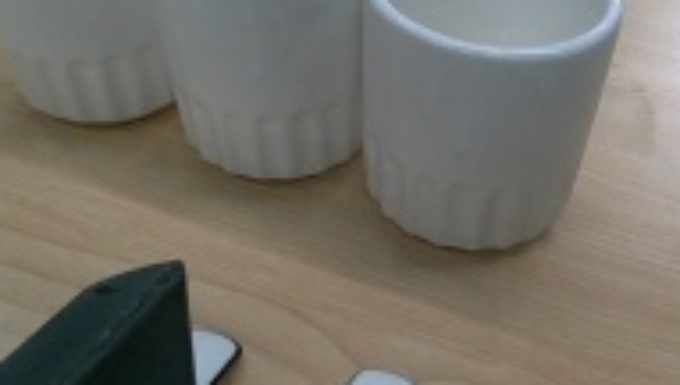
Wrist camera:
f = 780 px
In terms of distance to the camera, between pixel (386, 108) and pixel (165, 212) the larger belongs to pixel (165, 212).
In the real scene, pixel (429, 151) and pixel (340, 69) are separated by 37 mm, point to point.
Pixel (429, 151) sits 194 mm from the camera.
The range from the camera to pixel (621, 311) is 202 mm.
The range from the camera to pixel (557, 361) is 191 mm.
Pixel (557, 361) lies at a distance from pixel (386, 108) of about 78 mm.
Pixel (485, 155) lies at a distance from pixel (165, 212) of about 98 mm.
